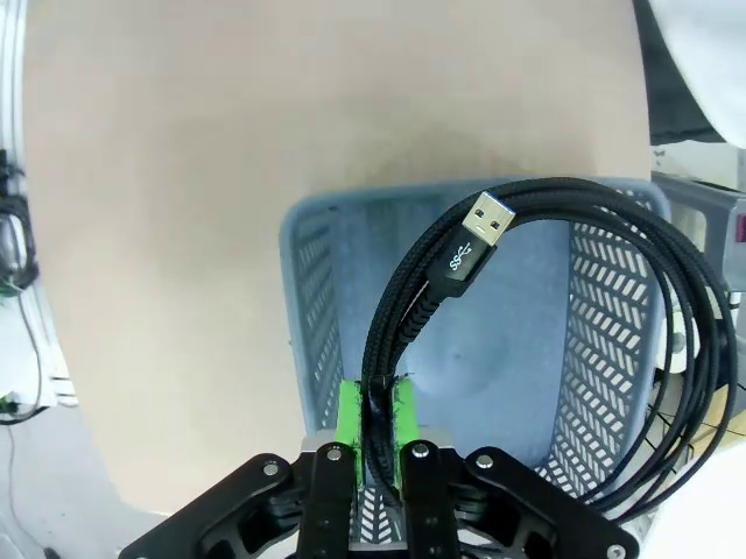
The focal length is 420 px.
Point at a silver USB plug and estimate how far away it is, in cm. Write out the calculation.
Location: (487, 220)
Endpoints: (476, 236), (500, 203)
Span in the image = √((500 − 476)² + (236 − 203)²) = 41 px
Actual span ≈ 1.2 cm
Depth = focal length × actual span / span in the image = 420 × 1.2 / 41 = 12.3 cm
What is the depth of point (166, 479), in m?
0.398
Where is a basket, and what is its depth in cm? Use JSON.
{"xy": [532, 366], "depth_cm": 36.2}
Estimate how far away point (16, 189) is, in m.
0.423
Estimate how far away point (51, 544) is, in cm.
160.9
